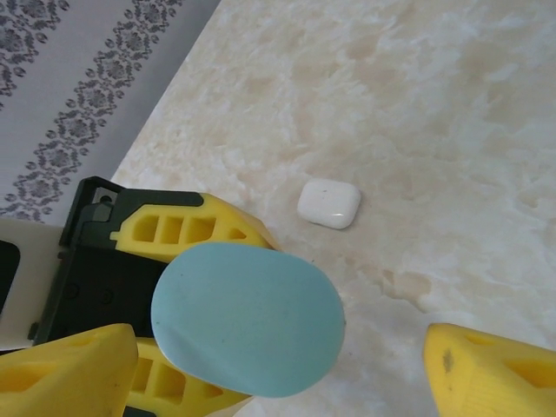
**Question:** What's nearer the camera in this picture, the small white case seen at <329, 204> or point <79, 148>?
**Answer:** small white case seen at <329, 204>

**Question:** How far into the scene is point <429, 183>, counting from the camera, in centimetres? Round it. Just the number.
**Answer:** 29

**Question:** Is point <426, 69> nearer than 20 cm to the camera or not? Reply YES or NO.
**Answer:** NO

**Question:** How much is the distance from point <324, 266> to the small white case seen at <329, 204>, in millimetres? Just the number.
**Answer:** 57

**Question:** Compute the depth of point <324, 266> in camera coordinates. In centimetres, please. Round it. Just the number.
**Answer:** 32

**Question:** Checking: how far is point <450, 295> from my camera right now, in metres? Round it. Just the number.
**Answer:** 0.25

